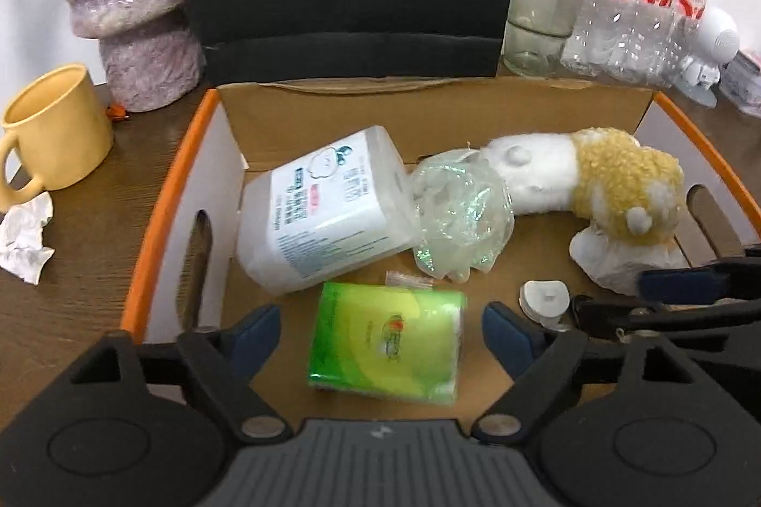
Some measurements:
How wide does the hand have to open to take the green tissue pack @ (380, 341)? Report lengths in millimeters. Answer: 64 millimeters
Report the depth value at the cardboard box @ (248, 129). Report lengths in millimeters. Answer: 256 millimeters
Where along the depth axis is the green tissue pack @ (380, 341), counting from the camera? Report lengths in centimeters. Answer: 16.8 centimeters
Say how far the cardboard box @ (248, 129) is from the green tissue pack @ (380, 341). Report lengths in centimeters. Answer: 16.8 centimeters
